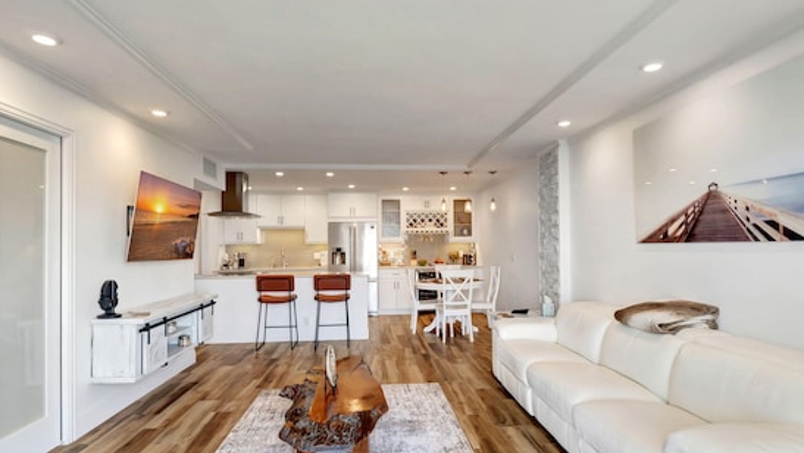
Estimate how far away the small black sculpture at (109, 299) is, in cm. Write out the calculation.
Endpoints: (109, 279), (109, 318)
Real size ~ 30.3 cm
Size in pixels = 318 - 279 = 39 px
Focal length ~ 400 px
Depth = focal length * real size / size in pixels = 400 * 30.3 / 39 = 310.8 cm
